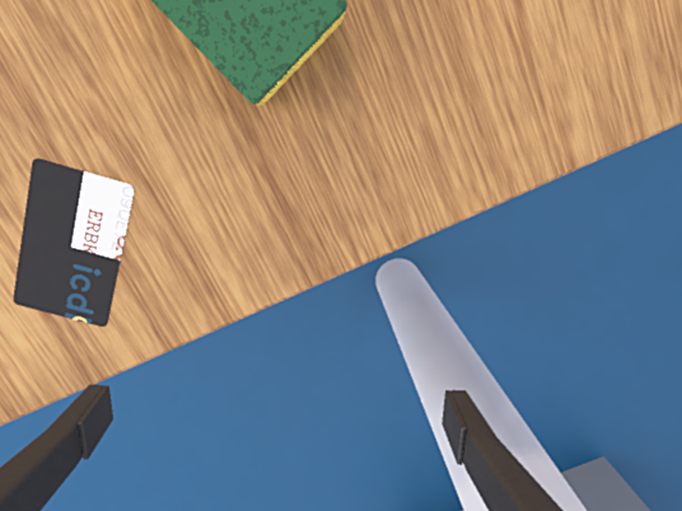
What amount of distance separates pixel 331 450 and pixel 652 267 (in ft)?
2.535

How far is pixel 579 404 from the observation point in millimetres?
1145

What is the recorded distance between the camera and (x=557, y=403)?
3.744ft

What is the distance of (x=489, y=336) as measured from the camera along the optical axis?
1.088 m

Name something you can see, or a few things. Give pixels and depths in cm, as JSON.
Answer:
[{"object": "sponge", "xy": [246, 14], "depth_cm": 21.9}, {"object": "card", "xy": [71, 242], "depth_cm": 27.6}]

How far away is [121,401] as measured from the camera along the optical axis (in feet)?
3.533

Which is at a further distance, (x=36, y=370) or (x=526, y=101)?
(x=36, y=370)

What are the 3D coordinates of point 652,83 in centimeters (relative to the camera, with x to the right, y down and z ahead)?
(16.0, -8.9, 27.4)

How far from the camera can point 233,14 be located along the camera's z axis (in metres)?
0.218

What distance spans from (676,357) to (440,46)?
113.7cm

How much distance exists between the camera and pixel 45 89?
0.256 m

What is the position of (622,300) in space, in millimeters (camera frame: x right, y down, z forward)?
(578, 94, 1084)

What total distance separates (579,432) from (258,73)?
3.926 ft

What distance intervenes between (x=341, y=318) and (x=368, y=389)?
0.177 meters

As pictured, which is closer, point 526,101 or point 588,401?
point 526,101

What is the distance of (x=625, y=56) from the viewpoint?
10.63 inches

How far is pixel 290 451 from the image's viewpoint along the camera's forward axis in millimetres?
1135
